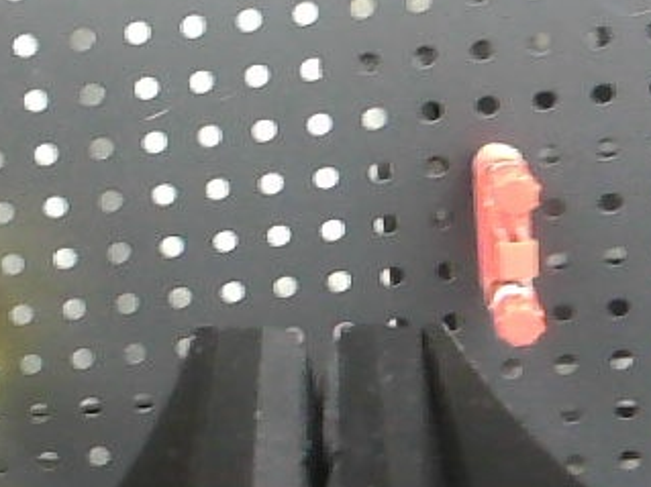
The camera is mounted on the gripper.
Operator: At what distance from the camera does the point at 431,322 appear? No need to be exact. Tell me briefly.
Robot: 0.31 meters from the camera.
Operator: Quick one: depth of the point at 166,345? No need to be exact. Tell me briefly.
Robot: About 0.31 meters from the camera.
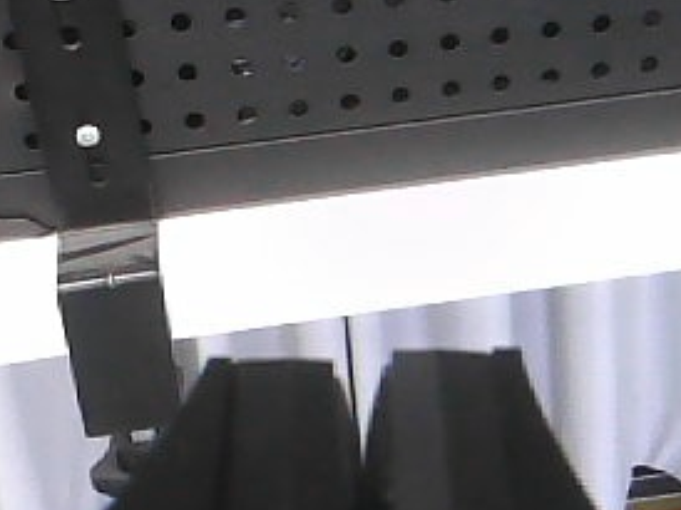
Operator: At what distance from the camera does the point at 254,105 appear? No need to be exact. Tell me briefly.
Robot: 0.36 meters from the camera.
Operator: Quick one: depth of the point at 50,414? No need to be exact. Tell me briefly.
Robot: About 1.29 meters from the camera.
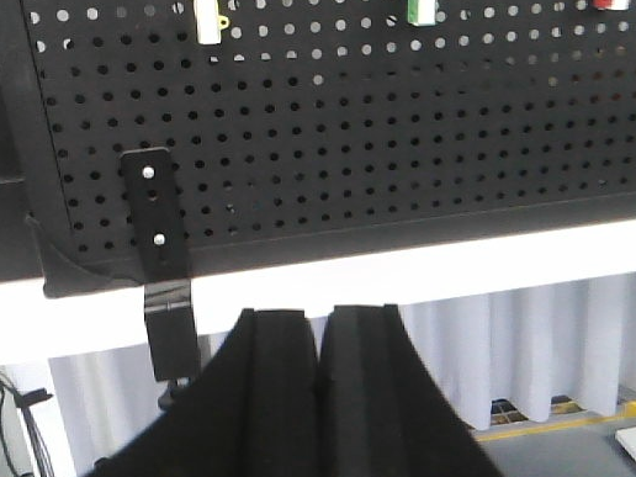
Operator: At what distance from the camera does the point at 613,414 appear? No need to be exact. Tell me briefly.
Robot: 1.47 meters from the camera.
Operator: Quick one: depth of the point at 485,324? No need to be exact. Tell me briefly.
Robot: About 1.32 meters from the camera.
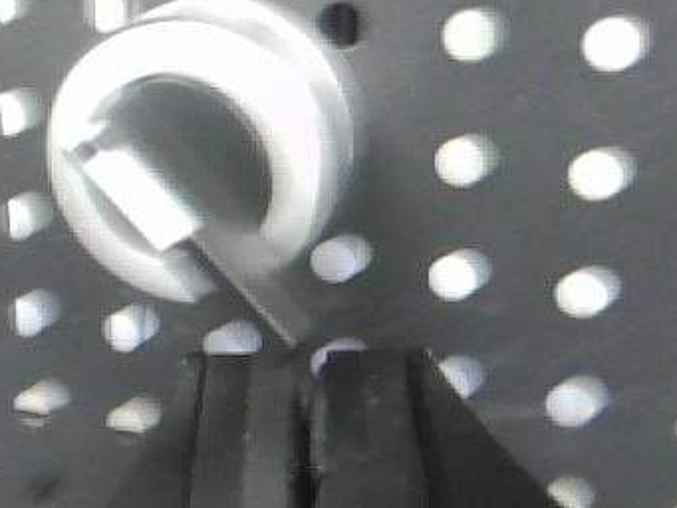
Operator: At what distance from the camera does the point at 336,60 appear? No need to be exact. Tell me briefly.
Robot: 0.13 meters from the camera.
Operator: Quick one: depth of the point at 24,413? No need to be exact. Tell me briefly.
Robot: About 0.17 meters from the camera.
